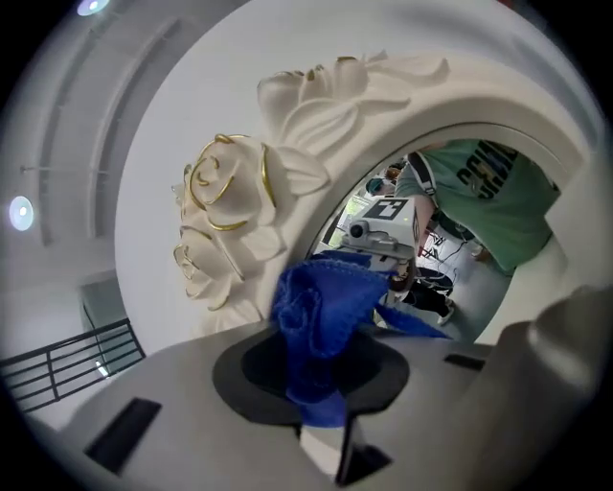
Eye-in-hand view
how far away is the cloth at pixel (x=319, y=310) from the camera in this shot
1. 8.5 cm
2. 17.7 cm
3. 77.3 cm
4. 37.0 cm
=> 1
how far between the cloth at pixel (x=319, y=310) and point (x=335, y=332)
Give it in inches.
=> 0.7 in
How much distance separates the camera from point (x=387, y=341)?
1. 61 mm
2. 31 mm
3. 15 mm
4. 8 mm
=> 1
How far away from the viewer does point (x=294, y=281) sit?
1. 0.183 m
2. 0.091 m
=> 2
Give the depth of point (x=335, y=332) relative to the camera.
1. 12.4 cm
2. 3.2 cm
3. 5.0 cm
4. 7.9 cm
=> 4
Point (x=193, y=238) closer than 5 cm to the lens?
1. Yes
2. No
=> 2
